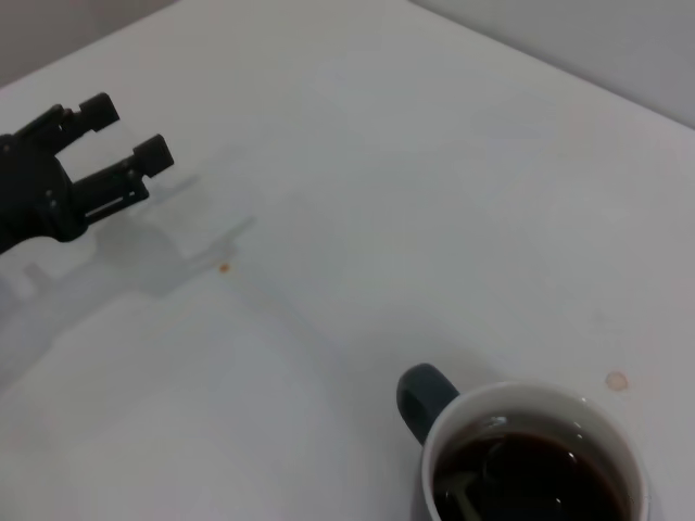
The cup at (521, 407) or pixel (282, 188): which one is nearer the camera?
the cup at (521, 407)
Estimate the extra distance from the camera to pixel (467, 163) compared with pixel (232, 381). Give it in centimetres.
The gap is 9.5 cm.
whats closer to the camera pixel (278, 284) or pixel (365, 444)
It's pixel (365, 444).
